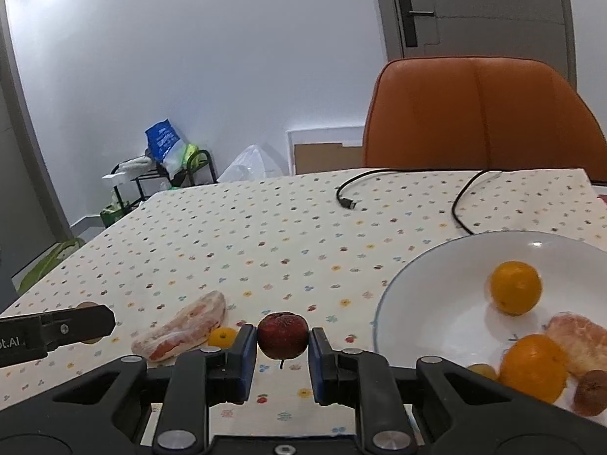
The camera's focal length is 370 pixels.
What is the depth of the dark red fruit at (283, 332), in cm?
14.2
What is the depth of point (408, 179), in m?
0.466
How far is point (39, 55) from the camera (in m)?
1.977
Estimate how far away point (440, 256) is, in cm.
25.0
